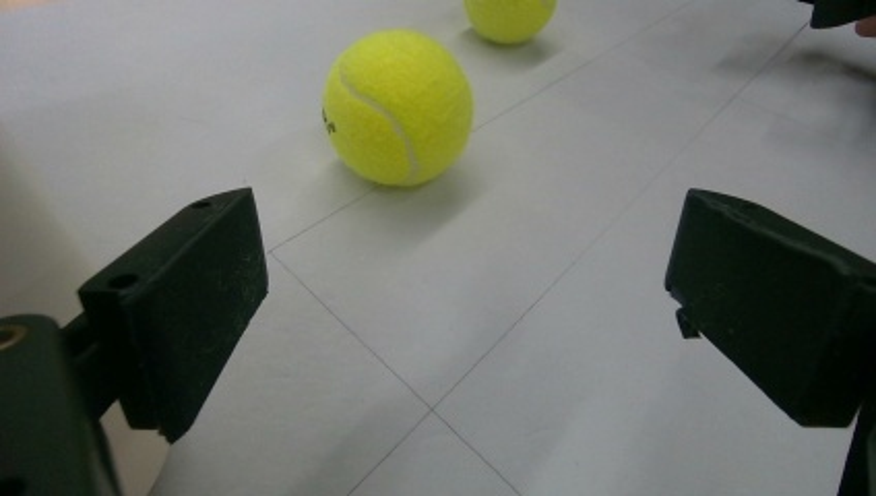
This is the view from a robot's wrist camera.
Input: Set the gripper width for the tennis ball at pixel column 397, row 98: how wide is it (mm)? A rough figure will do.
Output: 61 mm
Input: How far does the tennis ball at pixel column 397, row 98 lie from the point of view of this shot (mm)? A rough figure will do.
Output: 168 mm
